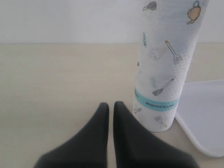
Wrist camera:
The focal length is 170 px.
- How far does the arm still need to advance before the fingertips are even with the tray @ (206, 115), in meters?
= 0.209
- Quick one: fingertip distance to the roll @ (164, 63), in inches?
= 6.1
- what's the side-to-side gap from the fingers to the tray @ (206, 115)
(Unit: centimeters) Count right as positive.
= 19.6
